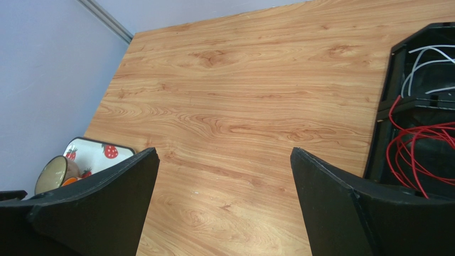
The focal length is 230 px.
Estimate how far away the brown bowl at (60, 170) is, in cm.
66.9
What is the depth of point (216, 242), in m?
0.410
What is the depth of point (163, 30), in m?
0.800
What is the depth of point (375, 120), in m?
0.339
